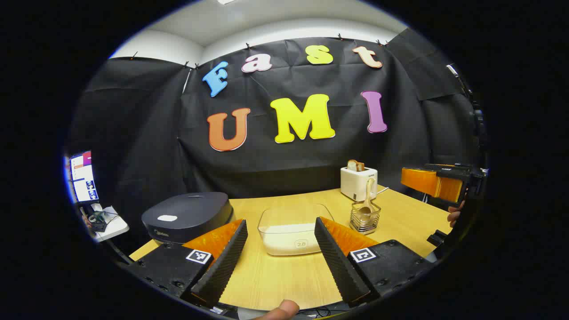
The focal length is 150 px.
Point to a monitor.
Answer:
[82, 177]

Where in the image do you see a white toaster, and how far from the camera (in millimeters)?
[358, 182], 517 millimeters

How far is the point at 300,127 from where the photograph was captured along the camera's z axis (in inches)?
28.72

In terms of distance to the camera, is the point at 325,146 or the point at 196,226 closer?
the point at 196,226

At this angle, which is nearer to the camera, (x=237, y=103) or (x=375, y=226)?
(x=375, y=226)

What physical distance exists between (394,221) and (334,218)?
22.5cm

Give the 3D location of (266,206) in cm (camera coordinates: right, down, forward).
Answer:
(-8.6, 24.8, 66.0)

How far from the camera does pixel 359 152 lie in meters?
0.685

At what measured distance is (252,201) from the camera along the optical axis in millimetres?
753

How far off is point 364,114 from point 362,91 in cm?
16.3

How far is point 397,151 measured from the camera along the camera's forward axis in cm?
62.1

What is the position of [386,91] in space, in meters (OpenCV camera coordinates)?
(0.620, -0.477, 0.573)

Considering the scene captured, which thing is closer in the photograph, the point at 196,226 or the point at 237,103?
the point at 196,226

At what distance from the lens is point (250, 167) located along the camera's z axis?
0.776 m

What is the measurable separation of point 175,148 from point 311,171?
923 millimetres

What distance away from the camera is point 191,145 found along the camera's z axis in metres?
0.787

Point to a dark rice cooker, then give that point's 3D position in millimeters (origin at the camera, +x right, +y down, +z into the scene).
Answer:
(189, 215), at (-181, 117, 209)

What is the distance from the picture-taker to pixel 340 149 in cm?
70.1

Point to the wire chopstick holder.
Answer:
[365, 218]

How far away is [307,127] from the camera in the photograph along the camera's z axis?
28.44 inches

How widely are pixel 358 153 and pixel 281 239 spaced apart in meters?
0.635
